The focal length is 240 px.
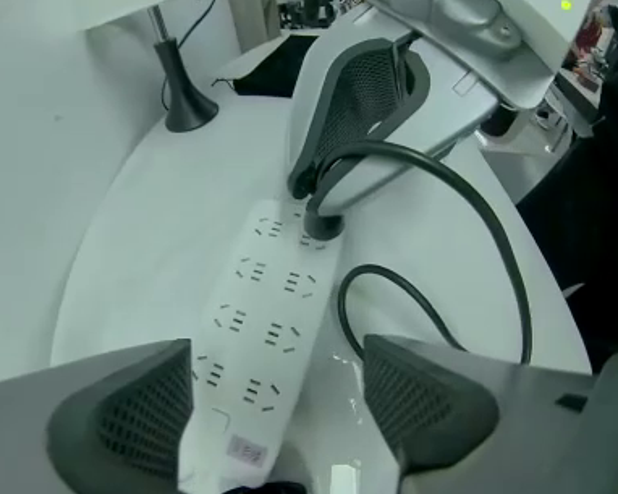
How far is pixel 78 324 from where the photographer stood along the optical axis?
19.1 centimetres

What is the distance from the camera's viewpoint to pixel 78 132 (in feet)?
0.689

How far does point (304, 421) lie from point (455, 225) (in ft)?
0.789

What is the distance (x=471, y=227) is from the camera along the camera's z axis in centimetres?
25.3

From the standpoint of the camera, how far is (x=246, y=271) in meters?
0.200

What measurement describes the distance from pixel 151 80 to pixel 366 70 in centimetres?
44.1

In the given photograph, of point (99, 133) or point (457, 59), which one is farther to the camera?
point (99, 133)

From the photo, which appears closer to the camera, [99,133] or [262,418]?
[262,418]

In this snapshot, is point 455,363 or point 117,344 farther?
point 117,344

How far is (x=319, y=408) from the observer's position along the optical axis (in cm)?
17.1

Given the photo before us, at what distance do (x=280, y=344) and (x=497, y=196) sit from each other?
29.4cm

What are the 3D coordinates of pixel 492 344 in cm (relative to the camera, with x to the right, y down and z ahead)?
(17.1, 9.2, 19.8)

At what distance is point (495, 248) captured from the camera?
0.786 feet

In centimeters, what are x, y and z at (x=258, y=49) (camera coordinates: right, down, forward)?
(-11.7, -50.0, 49.4)

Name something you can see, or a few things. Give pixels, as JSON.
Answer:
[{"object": "plug", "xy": [319, 225]}]

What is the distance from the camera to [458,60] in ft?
0.283

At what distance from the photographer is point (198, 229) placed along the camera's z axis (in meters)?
0.248

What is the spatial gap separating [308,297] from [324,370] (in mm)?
60
